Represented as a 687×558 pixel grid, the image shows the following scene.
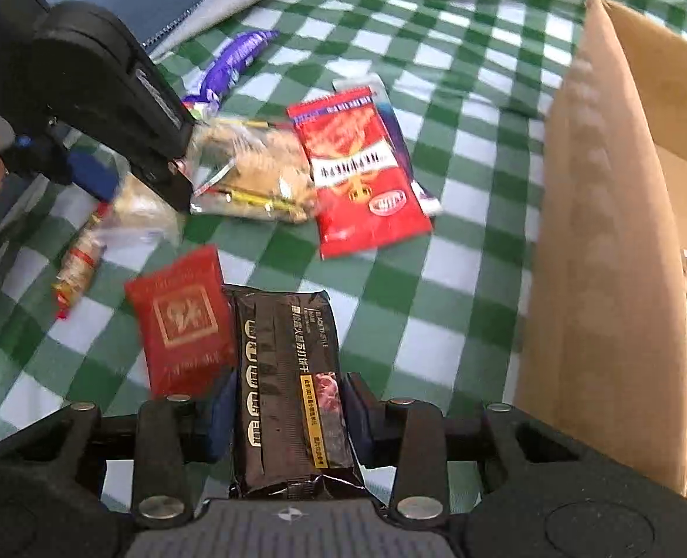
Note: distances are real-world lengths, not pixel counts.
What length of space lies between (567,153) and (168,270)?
25.6 cm

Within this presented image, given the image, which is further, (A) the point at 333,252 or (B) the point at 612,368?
(A) the point at 333,252

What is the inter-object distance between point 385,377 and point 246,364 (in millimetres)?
112

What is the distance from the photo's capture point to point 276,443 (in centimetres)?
10.0

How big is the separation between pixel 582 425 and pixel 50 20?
216 millimetres

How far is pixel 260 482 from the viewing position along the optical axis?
3.60 inches

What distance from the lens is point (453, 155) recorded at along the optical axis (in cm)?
31.5

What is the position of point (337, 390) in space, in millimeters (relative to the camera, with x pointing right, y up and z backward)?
(-1, -30, -116)

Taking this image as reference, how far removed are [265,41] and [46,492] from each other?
0.388 metres

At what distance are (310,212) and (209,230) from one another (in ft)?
0.204

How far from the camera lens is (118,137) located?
0.156m

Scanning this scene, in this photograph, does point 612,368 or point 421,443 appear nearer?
point 421,443

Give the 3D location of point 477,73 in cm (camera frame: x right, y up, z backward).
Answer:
(13.1, 19.2, -36.9)

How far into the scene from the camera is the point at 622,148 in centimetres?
15.5

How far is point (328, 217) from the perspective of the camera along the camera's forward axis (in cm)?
26.1

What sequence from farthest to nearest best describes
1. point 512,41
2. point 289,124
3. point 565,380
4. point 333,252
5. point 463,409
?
point 512,41 → point 289,124 → point 333,252 → point 463,409 → point 565,380

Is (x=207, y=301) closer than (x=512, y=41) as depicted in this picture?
Yes

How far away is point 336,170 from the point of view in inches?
11.02

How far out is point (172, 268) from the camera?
23.3cm

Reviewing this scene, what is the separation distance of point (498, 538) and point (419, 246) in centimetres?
22.3

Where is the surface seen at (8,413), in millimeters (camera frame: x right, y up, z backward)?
(-173, -72, -173)

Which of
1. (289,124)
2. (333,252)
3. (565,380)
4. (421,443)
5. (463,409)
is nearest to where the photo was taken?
(421,443)

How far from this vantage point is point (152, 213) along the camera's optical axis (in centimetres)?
23.3
